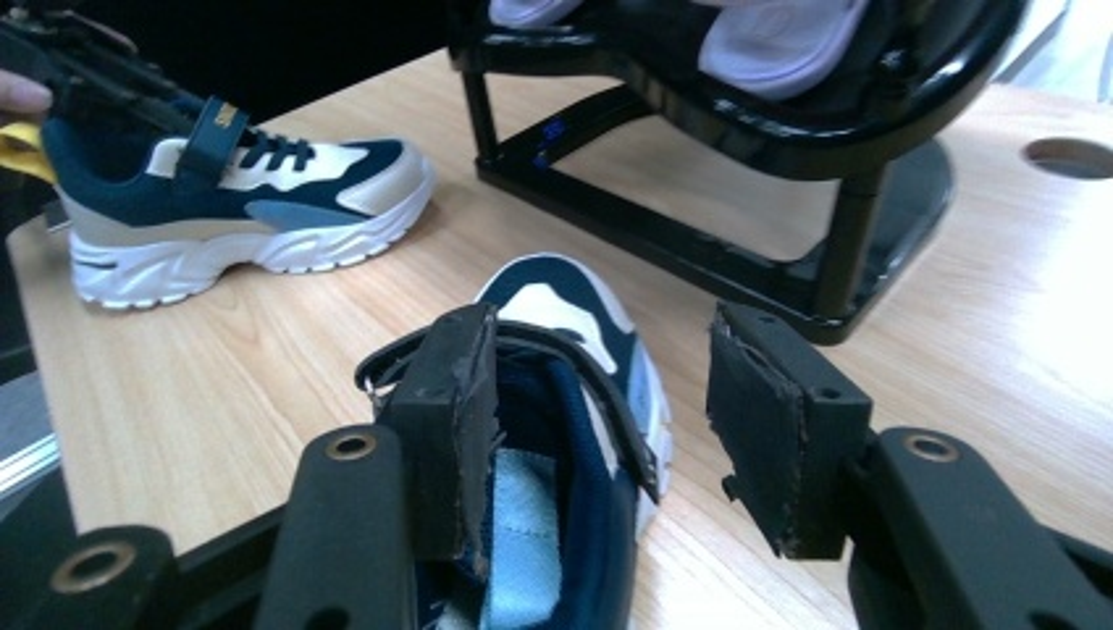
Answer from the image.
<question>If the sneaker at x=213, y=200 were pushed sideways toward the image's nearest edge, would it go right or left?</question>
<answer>left</answer>
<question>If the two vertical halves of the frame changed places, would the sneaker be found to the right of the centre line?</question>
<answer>yes</answer>
